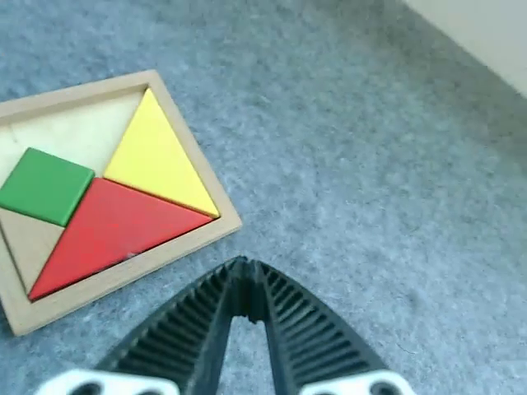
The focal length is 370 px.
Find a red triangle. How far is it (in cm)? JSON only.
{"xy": [118, 222], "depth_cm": 19.7}
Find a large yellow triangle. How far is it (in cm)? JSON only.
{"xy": [149, 162], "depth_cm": 21.7}
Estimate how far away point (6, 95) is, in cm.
21.3
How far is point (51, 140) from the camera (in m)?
0.21
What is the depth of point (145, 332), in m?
0.09
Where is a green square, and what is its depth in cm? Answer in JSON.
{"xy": [44, 187], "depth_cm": 19.2}
